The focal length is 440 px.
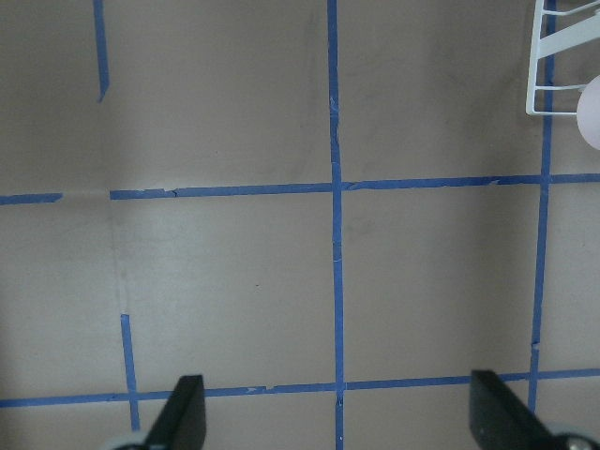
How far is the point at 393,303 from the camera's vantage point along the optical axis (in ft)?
1.673

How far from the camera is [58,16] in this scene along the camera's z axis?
0.449 m

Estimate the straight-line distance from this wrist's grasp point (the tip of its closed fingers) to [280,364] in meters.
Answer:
0.374

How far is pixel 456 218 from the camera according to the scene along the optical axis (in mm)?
497

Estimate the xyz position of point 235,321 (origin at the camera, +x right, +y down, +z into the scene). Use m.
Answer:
(-0.077, 0.111, 0.506)

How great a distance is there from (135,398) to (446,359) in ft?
1.225

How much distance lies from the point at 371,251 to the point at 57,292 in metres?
0.360

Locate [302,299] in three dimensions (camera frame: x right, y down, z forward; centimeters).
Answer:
(0.0, 8.6, 50.5)

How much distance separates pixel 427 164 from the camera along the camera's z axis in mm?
486

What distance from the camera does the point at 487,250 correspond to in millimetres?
504

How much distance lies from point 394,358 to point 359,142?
0.257 m

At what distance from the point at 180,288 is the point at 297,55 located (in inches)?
11.33

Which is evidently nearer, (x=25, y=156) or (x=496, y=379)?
(x=496, y=379)

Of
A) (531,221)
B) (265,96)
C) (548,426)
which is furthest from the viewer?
(548,426)

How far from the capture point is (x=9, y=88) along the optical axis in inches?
18.03

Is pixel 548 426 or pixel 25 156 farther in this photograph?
pixel 548 426

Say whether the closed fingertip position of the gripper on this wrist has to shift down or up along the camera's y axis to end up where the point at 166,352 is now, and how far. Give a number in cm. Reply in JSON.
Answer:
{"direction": "down", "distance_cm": 9.2}

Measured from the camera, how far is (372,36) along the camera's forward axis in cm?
46.3

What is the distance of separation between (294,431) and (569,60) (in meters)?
0.529

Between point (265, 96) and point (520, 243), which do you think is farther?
point (520, 243)

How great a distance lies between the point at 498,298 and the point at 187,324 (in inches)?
14.39

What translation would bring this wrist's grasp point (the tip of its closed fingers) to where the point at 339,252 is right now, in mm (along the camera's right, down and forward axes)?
(32, -26, 338)

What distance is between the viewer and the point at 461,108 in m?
0.478

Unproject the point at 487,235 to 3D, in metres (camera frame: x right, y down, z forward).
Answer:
(0.214, 0.012, 0.501)

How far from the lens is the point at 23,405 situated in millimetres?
513

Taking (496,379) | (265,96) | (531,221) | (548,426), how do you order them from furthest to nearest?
(548,426), (531,221), (265,96), (496,379)

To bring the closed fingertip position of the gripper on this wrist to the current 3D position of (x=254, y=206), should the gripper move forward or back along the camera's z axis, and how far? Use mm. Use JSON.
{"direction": "forward", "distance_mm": 327}
